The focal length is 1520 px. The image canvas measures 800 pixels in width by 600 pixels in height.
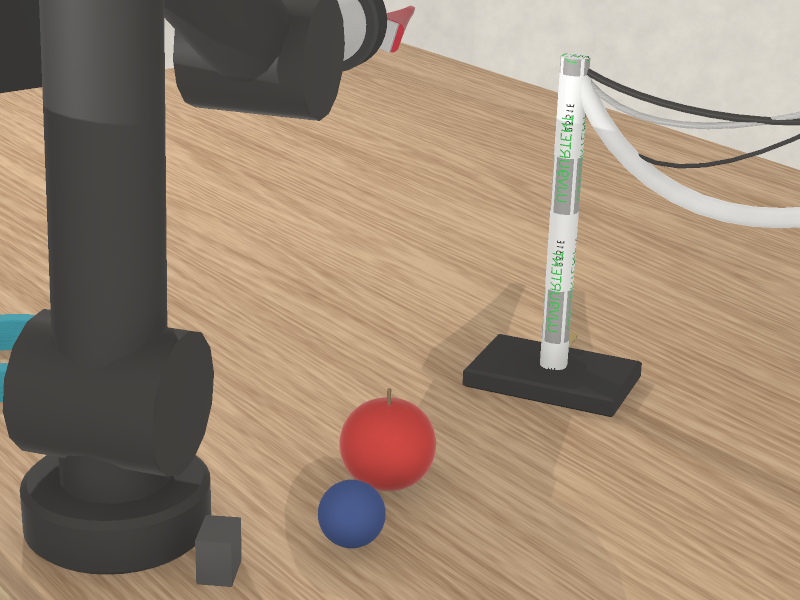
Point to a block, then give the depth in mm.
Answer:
(218, 550), 845 mm

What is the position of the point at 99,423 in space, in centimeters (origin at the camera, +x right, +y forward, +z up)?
(-16.4, 83.3, -6.8)

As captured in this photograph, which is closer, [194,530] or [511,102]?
[194,530]

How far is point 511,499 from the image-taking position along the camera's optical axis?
951 mm

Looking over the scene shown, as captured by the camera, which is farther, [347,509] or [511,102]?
[511,102]

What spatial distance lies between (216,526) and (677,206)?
29.95 inches

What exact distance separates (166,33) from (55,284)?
3.062m

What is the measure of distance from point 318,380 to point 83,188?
34.0 cm

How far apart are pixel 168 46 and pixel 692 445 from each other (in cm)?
298.2

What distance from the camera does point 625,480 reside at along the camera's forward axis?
97.7 centimetres

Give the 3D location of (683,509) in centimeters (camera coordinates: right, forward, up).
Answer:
(17.6, 94.5, -13.0)

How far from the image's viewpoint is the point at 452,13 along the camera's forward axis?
3.598m

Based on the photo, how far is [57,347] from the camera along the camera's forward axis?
2.773 feet

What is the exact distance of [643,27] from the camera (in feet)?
11.478

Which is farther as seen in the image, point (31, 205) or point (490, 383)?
point (31, 205)

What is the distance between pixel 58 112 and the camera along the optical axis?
79.4 cm

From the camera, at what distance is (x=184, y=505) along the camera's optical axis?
869mm

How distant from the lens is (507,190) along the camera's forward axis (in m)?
1.516
